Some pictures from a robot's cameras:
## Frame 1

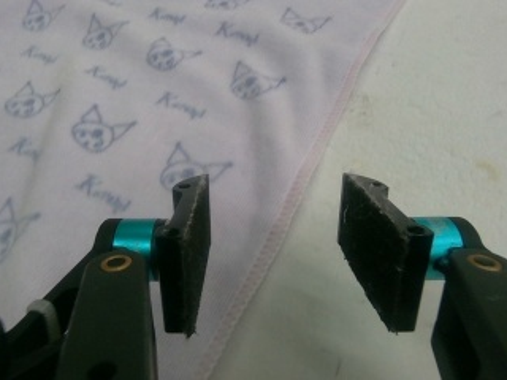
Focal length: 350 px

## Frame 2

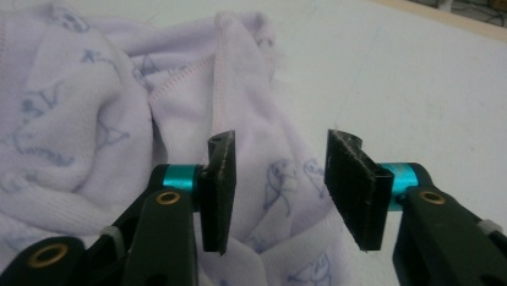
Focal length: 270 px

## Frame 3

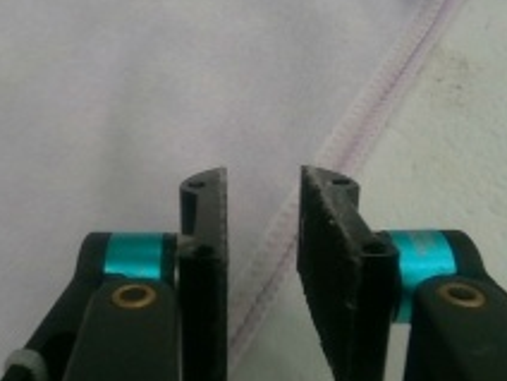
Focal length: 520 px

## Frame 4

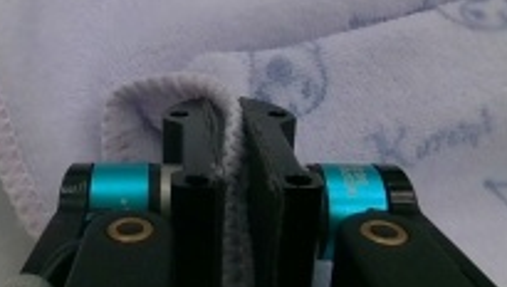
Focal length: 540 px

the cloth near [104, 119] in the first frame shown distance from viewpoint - 169 mm
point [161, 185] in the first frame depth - 146 mm
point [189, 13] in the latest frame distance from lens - 121 mm
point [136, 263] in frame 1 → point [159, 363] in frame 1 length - 58 mm
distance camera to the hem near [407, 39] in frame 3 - 170 mm
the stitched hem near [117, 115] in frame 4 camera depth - 99 mm
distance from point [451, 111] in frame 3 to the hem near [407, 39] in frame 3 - 30 mm
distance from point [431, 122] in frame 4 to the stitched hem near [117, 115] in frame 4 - 64 mm
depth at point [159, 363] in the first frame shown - 109 mm
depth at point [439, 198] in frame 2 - 66 mm
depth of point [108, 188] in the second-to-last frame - 140 mm
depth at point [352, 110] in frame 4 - 116 mm
